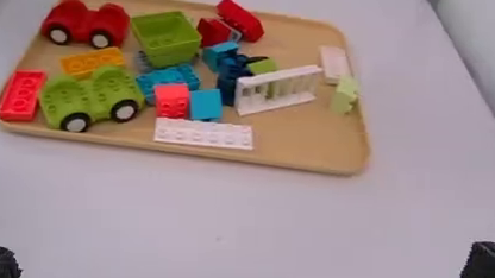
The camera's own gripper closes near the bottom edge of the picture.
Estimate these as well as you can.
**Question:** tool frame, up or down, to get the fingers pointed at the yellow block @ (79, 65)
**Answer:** down

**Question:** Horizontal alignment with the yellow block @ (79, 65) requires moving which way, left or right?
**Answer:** left

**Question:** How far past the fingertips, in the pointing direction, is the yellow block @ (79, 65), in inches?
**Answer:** approximately 15.2 inches

